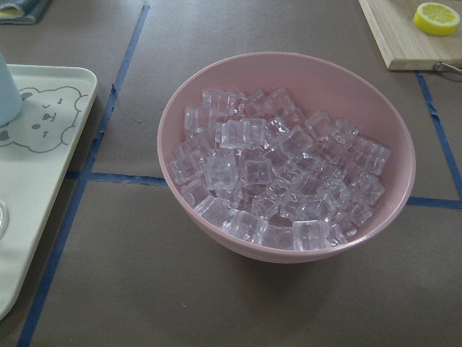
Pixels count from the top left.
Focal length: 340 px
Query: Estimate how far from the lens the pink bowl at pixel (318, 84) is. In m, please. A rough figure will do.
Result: 0.33 m
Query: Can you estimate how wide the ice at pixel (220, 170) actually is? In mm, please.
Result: 29 mm
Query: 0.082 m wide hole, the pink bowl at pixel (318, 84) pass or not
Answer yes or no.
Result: no
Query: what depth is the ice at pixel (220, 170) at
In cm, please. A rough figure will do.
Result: 29 cm
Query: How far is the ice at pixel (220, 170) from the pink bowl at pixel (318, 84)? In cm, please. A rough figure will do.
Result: 13 cm
